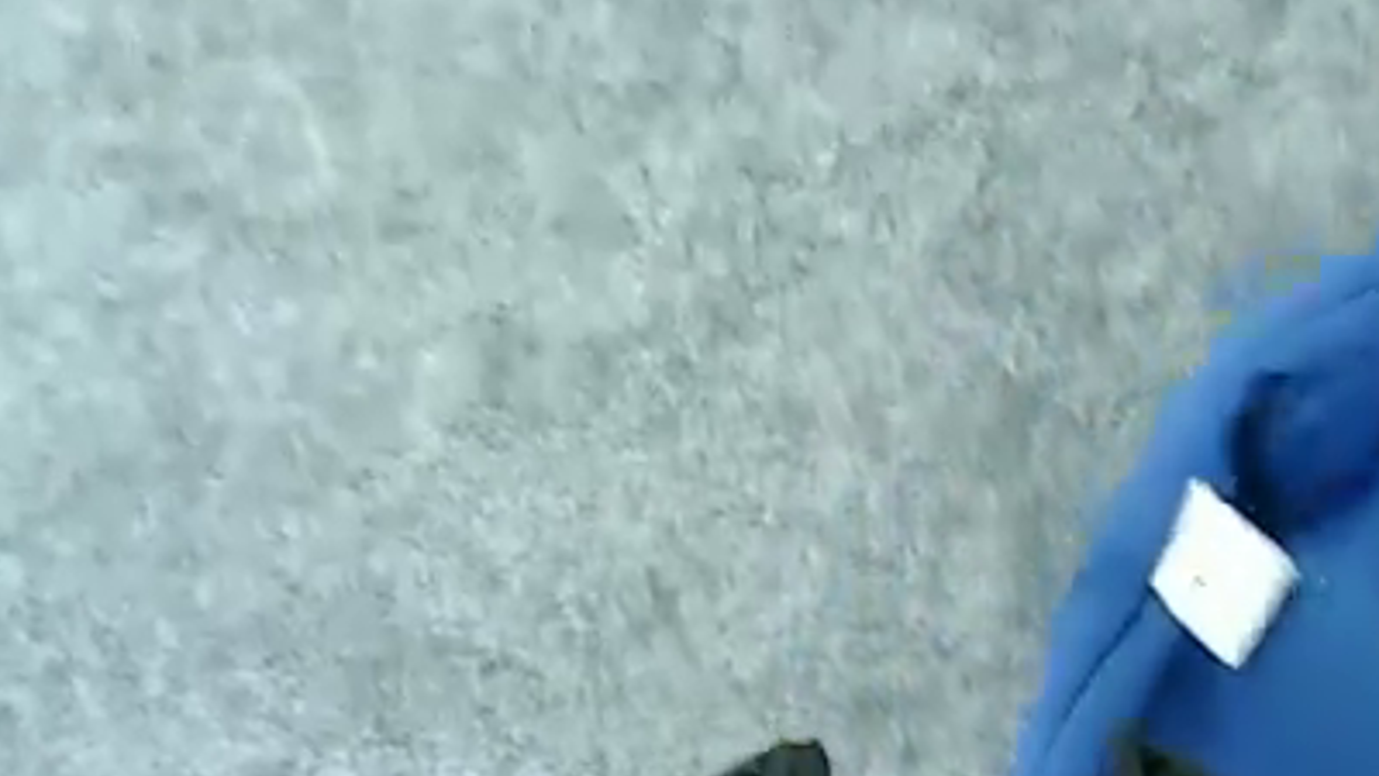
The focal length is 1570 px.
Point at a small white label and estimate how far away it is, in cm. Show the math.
Pixel: (1218, 574)
Endpoints: (1170, 536), (1270, 621)
Size in the image = sqrt((1270 - 1170)^2 + (621 - 536)^2) = 131 px
Actual size ≈ 1.2 cm
Distance from the camera = focal length * actual size / size in the image = 1570 * 1.2 / 131 = 14.4 cm
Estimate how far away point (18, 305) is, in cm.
21.6
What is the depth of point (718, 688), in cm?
19.8
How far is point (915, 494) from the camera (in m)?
0.197
